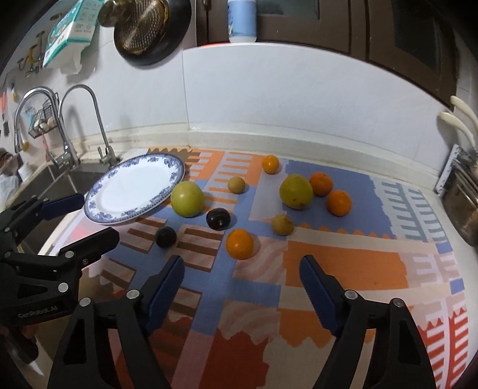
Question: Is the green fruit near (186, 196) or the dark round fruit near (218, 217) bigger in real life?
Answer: The green fruit.

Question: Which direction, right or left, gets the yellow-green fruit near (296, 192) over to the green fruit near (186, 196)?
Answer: Left.

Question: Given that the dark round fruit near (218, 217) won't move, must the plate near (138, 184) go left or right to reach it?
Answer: Right.

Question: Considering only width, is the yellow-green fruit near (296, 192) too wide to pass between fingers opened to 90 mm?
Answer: No.

